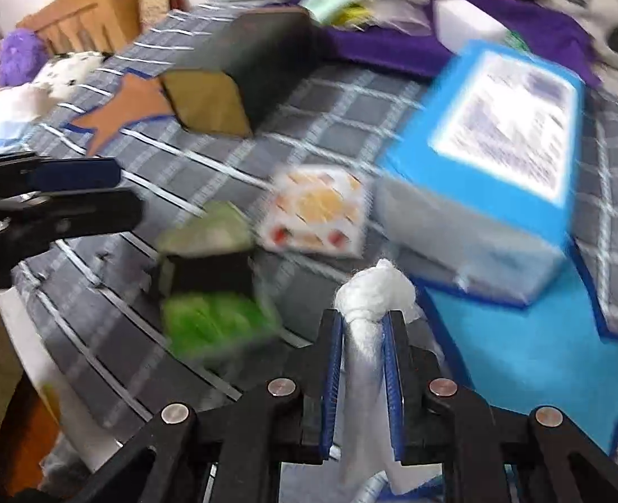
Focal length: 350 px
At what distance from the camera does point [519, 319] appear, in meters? Around 0.147 m.
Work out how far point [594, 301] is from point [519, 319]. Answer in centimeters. 5.2 cm or so.
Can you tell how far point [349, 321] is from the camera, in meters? 0.111 m.
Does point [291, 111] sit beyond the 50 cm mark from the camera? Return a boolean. false
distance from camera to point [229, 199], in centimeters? Estimated at 21.9 cm.
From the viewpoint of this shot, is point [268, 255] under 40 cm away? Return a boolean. true
